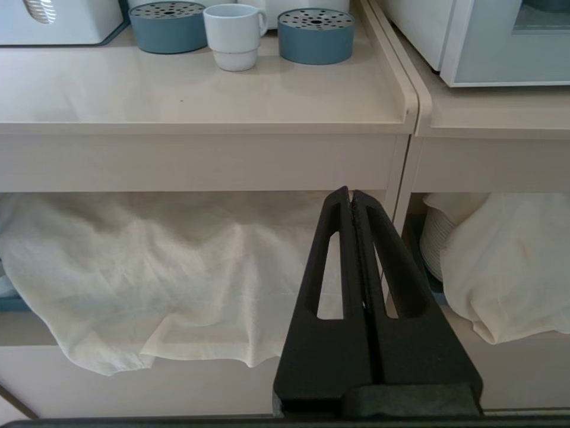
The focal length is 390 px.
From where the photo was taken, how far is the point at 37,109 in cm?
48.4

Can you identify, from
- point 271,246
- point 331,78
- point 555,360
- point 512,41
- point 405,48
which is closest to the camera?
point 512,41

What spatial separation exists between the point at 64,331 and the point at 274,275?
16.67 inches

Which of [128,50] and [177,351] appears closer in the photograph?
[128,50]

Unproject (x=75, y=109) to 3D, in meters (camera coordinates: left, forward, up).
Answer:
(0.246, 0.480, 0.123)

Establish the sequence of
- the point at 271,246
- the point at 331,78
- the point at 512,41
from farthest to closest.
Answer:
the point at 271,246, the point at 331,78, the point at 512,41

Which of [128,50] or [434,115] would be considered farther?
[128,50]

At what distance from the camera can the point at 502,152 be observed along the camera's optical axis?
0.455 metres

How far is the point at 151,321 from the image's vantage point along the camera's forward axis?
0.805 metres

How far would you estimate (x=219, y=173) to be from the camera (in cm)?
49.7

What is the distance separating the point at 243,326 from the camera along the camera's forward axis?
76.3 cm

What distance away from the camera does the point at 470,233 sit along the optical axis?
68.5 centimetres

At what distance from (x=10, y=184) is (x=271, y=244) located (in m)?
0.395

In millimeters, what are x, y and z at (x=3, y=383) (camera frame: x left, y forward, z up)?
(617, 902, -373)

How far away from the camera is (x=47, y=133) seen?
464 mm

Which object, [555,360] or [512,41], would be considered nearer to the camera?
[512,41]

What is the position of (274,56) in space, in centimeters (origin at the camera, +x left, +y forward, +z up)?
(1.6, 59.9, 24.0)

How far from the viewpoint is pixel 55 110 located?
48.0cm

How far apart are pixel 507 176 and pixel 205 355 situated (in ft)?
2.078

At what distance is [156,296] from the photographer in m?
0.791

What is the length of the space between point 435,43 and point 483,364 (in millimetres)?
674

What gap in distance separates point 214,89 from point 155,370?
0.622 metres

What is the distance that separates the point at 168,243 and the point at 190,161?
291 millimetres
